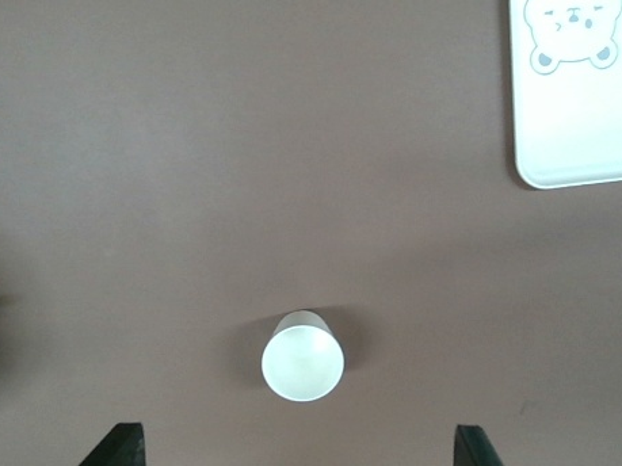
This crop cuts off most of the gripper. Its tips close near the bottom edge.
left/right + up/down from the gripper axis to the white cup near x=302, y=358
left by 1.8 cm, down by 6.4 cm
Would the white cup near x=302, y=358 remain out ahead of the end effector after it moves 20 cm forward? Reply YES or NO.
YES
